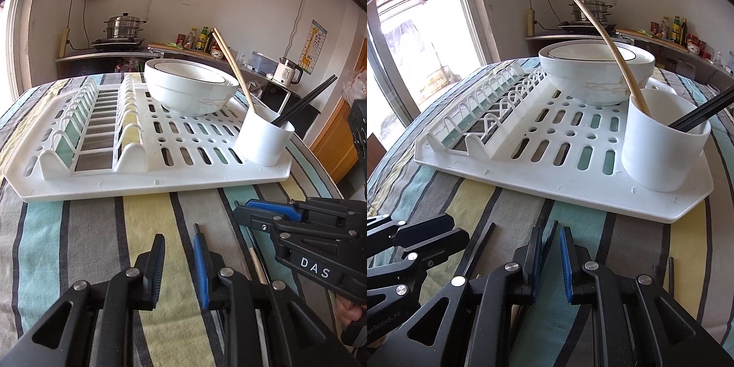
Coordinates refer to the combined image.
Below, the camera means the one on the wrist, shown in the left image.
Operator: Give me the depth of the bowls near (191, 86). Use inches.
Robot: 7.8
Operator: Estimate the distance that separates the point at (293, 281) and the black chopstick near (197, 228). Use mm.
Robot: 116
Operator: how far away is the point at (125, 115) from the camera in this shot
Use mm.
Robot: 184
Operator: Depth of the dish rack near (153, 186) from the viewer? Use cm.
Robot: 15.0
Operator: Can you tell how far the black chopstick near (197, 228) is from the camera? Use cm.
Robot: 14.6
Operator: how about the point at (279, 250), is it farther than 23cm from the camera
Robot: no
